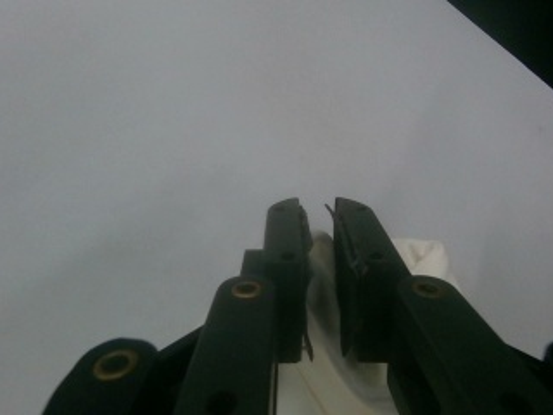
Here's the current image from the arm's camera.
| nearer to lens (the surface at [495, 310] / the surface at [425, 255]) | the surface at [425, 255] |
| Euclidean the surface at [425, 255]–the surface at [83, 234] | 12.3cm |
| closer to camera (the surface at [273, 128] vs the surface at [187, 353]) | the surface at [187, 353] |
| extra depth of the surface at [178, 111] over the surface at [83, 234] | 3.8cm |
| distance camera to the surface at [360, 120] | 21.2cm |
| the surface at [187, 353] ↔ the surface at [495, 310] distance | 17.1cm |
